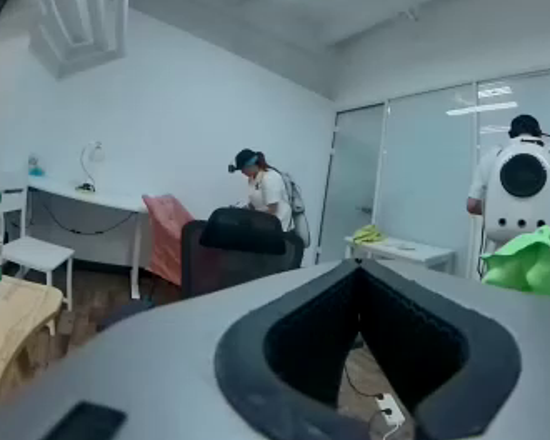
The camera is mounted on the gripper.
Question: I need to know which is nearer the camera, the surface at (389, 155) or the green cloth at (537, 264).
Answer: green cloth at (537, 264)

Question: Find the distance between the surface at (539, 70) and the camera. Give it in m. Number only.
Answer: 1.02

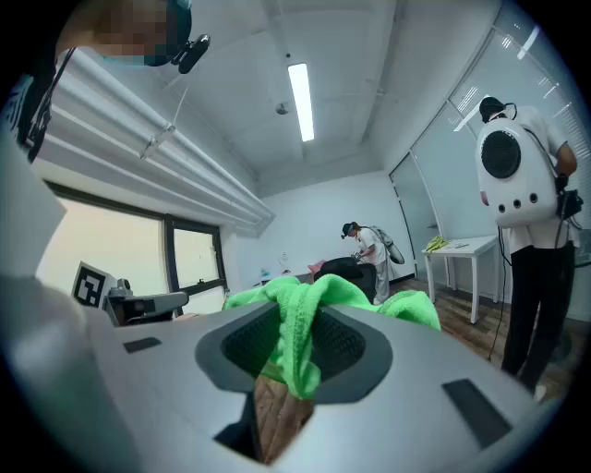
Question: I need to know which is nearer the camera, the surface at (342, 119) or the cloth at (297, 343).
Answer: cloth at (297, 343)

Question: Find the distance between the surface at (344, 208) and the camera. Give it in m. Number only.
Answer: 2.80

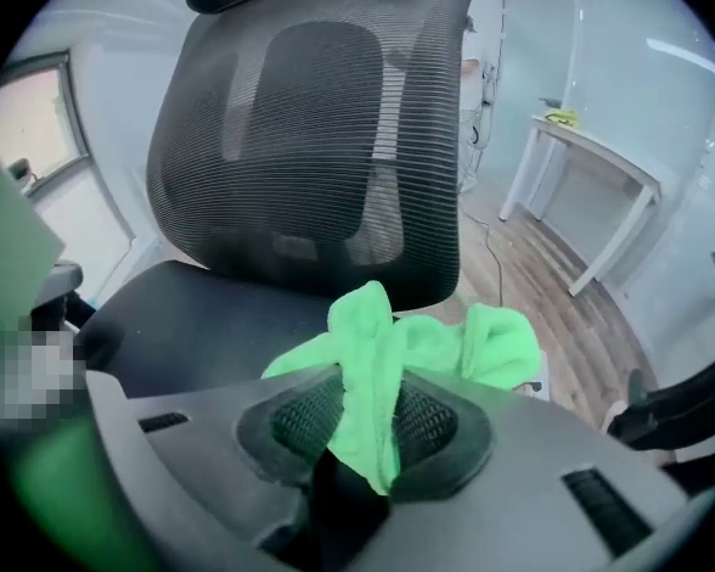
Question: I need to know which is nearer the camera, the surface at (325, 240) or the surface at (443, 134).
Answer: surface at (443, 134)

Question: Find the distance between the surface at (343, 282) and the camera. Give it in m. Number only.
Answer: 0.21

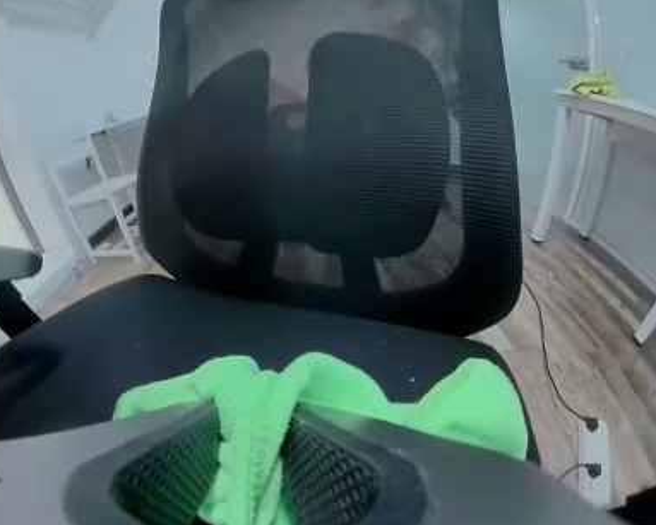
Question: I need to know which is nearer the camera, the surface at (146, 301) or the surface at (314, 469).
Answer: surface at (314, 469)

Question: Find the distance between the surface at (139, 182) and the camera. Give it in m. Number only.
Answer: 0.29

